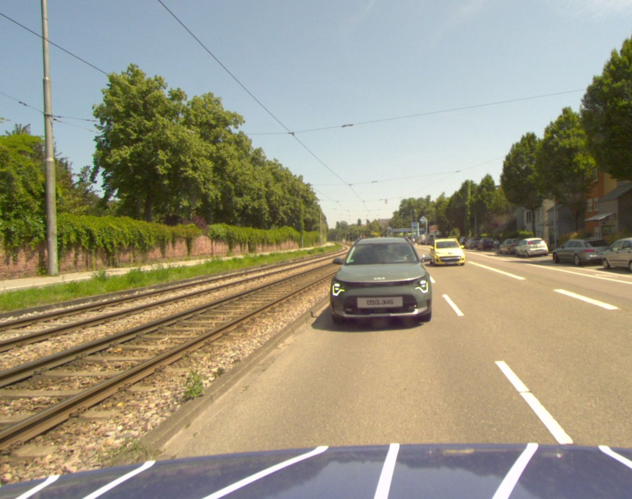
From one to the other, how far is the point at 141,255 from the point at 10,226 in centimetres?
901

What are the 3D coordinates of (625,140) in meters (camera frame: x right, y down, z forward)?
(16.92, -5.95, 19.25)

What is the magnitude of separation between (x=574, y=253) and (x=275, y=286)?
1667 cm

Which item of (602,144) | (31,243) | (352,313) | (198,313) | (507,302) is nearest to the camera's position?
(352,313)

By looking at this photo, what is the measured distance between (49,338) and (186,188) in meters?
28.5

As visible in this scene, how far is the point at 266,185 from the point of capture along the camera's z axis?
5810cm

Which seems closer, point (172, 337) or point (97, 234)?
point (172, 337)

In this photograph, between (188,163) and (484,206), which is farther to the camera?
(484,206)

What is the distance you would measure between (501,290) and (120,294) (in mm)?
11580

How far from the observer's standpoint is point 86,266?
22.3 meters

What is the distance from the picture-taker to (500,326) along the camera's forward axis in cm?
690

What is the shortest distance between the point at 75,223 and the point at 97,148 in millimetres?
24491

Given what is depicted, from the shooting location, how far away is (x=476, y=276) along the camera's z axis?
50.8 ft

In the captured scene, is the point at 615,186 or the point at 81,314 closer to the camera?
the point at 81,314

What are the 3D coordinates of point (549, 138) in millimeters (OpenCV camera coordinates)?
(19950, -9475, 31297)

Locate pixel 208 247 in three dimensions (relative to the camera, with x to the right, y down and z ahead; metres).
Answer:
(-8.25, -0.16, 35.95)

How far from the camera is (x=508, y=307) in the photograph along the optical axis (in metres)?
8.51

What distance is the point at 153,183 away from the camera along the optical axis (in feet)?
118

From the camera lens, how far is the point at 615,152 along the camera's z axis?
64.9 ft

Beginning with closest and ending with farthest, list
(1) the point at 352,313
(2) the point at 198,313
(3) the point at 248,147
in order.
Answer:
(1) the point at 352,313
(2) the point at 198,313
(3) the point at 248,147

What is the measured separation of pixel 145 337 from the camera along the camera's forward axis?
8.15m

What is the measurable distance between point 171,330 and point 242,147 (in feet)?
143

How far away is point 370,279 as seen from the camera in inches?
278
